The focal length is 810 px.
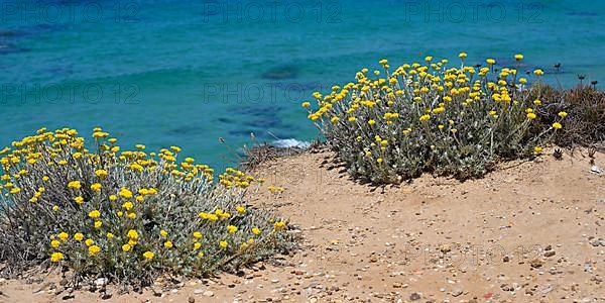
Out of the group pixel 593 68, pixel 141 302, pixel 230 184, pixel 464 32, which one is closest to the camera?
pixel 141 302

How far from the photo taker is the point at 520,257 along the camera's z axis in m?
6.24

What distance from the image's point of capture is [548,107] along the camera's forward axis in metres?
8.57

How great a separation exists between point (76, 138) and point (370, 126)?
3.17 meters

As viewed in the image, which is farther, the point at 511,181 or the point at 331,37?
the point at 331,37

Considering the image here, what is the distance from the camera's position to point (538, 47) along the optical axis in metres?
18.5

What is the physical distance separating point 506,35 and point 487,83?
12.0 m

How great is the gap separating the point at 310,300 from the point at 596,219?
2.60m

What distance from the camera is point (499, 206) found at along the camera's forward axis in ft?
24.0

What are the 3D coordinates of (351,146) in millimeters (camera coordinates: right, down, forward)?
(526, -49, 8766)

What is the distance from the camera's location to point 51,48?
1864 centimetres

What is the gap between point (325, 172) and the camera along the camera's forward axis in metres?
8.98

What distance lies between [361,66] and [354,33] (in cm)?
319

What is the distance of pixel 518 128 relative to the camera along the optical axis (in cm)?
811

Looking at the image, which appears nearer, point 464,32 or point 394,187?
point 394,187

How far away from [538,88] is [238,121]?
611 centimetres

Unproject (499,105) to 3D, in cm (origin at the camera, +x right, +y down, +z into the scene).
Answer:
(203, -47, 838)

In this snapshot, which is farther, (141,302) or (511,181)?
(511,181)

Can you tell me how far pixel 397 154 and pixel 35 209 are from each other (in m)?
3.57

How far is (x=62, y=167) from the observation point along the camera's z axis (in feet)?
22.6

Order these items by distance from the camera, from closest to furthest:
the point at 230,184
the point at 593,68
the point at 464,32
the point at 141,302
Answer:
the point at 141,302 < the point at 230,184 < the point at 593,68 < the point at 464,32

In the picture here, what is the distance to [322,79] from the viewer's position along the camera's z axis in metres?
15.9

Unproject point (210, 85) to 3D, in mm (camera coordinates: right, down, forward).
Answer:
(-1802, -1290, 15914)
